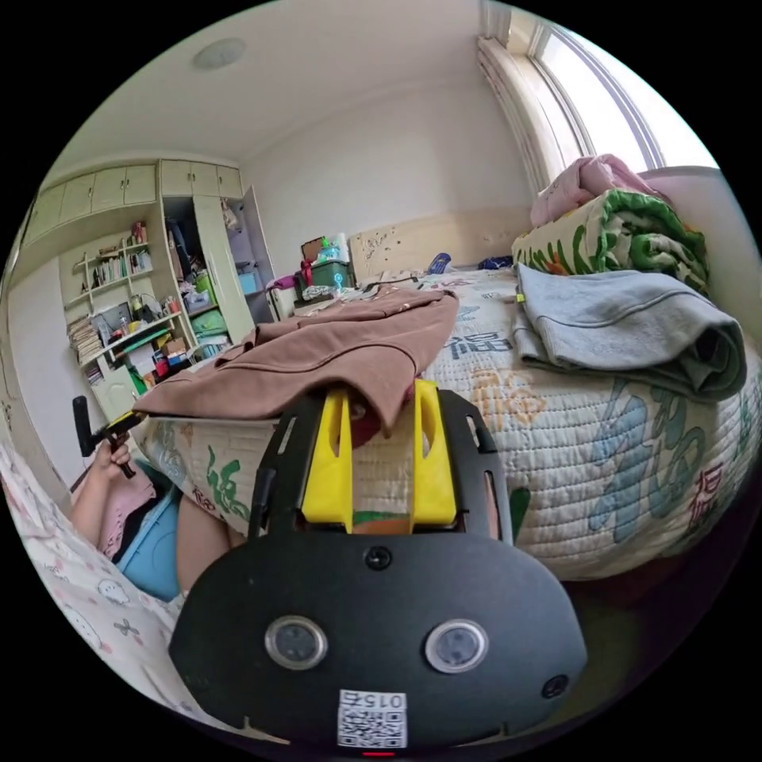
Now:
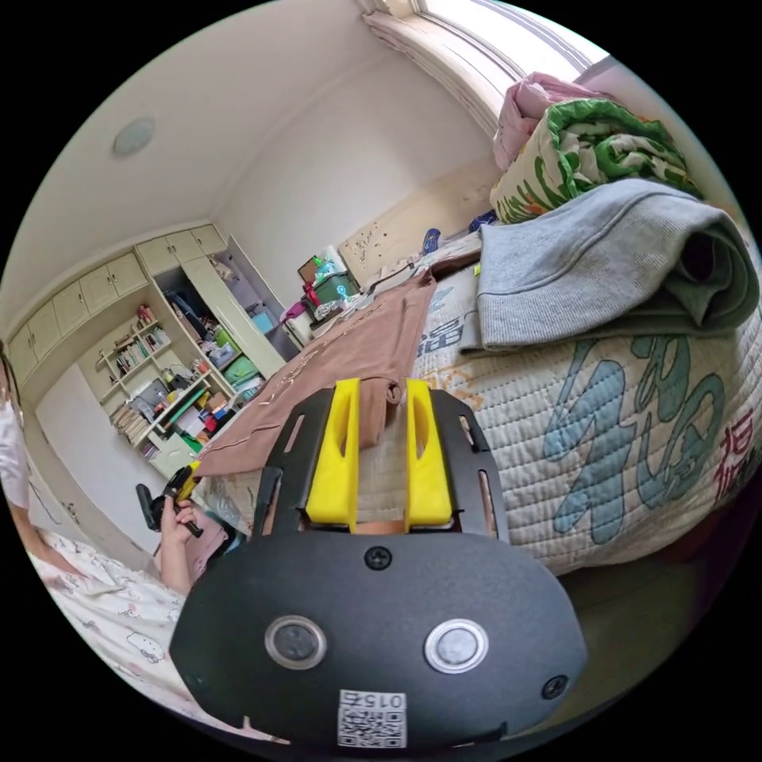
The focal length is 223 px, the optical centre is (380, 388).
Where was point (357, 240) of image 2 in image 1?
[370, 238]
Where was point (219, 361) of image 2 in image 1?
[192, 306]
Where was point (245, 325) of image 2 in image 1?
[230, 280]
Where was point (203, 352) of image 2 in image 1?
[180, 291]
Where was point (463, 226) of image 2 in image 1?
[474, 261]
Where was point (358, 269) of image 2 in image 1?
[360, 265]
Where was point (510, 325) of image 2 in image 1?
[573, 348]
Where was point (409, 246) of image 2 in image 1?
[416, 261]
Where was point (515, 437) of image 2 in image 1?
[572, 440]
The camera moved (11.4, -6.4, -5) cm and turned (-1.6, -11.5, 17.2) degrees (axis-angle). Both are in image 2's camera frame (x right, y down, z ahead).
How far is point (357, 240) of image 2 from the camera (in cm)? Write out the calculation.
In image 1: (370, 238)
Lens distortion: too large to triangulate
Estimated depth ≈ 335.3 cm
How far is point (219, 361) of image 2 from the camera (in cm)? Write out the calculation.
In image 1: (192, 306)
Lens distortion: too large to triangulate
Estimated depth ≈ 354.8 cm
